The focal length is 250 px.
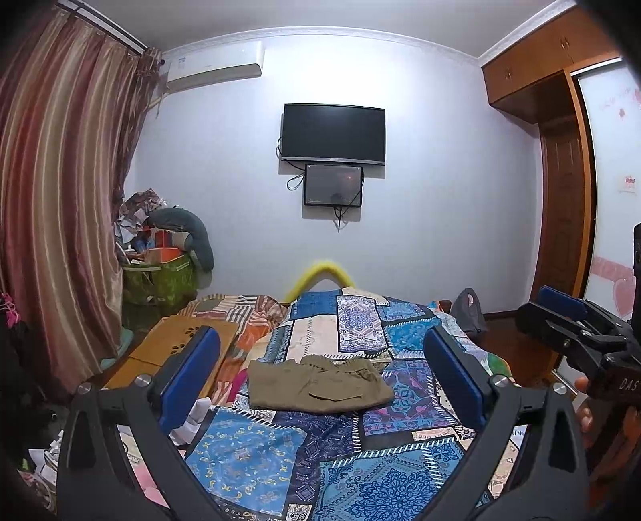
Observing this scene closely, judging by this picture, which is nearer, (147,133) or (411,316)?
(411,316)

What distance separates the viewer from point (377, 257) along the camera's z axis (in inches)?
71.82

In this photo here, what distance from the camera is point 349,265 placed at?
183.1cm

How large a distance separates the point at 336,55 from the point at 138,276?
2212 mm

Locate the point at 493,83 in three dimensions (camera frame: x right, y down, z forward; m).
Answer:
(1.540, -1.566, 1.365)

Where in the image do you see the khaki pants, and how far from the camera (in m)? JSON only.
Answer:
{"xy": [319, 387], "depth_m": 0.506}

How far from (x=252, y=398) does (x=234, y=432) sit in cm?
11.3

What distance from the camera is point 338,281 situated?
6.005ft

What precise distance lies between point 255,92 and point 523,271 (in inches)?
116.35

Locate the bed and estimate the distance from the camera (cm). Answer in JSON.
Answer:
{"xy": [405, 333], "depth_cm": 82.4}

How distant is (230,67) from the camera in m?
1.373

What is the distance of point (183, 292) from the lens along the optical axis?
60.42 inches

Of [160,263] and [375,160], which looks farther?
[375,160]

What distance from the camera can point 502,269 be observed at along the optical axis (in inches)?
73.74

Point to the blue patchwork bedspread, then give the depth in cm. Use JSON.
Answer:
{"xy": [257, 453], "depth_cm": 31.4}

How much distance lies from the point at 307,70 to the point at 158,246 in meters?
1.708

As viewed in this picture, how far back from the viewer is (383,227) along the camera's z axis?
1.775 meters

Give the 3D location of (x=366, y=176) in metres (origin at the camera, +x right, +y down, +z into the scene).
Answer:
(0.327, -0.589, 1.695)

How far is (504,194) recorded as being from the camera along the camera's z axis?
1723 mm
